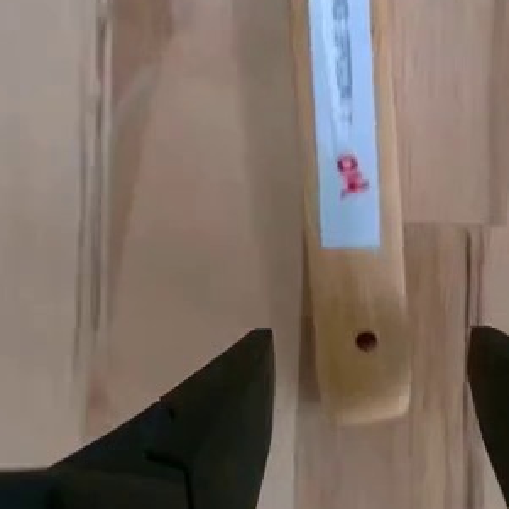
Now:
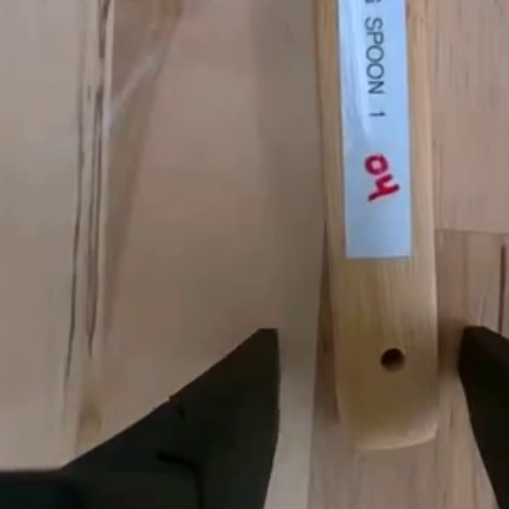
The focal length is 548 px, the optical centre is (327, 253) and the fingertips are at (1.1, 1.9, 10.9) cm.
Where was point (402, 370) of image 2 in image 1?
[375, 351]
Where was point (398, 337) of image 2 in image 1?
[370, 320]
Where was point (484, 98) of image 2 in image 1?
[447, 100]
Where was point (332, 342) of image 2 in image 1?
[312, 328]
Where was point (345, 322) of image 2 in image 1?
[322, 308]
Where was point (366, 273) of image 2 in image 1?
[340, 262]
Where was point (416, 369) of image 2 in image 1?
[388, 349]
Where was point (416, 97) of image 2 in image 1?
[382, 101]
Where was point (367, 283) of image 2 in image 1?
[341, 272]
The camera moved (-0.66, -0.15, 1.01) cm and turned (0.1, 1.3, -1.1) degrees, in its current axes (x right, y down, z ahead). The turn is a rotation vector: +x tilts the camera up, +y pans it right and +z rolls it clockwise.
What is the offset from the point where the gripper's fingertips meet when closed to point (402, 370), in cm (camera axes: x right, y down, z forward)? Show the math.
Same point in image 1: (375, 351)
Lens distortion: small
Without the rotation = (375, 351) rotated by (-0.1, -1.3, 1.1) degrees = (361, 353)
Disparity in x = 361 - 402 = -41 px
Pixels from centre = 361 - 327 = 34 px
Depth = (focal length * move right - pixels from centre * move ahead) / disparity = (548 * (-0.66) - 34 * 1.01) / (-41) = (-361.68 - 34.34) / (-41) = -396.02 / (-41) = 9.7 cm
Right of the camera = (x - centre x) * depth / focal length = (402 - 327) * 9.7 / 548 = 1.3 cm
Down from the camera = (y - centre y) * depth / focal length = (370 - 253) * 9.7 / 548 = 2.1 cm
From the fingertips = (right, down, depth) - fingertips = (1.3, 2.1, 9.7) - (1.1, 1.9, 10.9) = (0.2, 0.2, -1.2) cm
Would the fingertips close on that exact spot? yes
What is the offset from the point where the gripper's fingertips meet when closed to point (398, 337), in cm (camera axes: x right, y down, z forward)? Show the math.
Same point in image 1: (370, 320)
Lens distortion: small
Without the rotation = (370, 320) rotated by (-0.1, -1.3, 1.1) degrees = (356, 322)
Disparity in x = 356 - 398 = -42 px
Pixels from centre = 356 - 327 = 29 px
Depth = (focal length * move right - pixels from centre * move ahead) / disparity = (548 * (-0.66) - 29 * 1.01) / (-42) = (-361.68 - 29.29) / (-42) = -390.97 / (-42) = 9.3 cm
Right of the camera = (x - centre x) * depth / focal length = (398 - 327) * 9.3 / 548 = 1.2 cm
Down from the camera = (y - centre y) * depth / focal length = (337 - 253) * 9.3 / 548 = 1.4 cm
From the fingertips = (right, down, depth) - fingertips = (1.2, 1.4, 9.3) - (1.1, 1.9, 10.9) = (0.1, -0.5, -1.6) cm
Would the fingertips close on that exact spot? yes
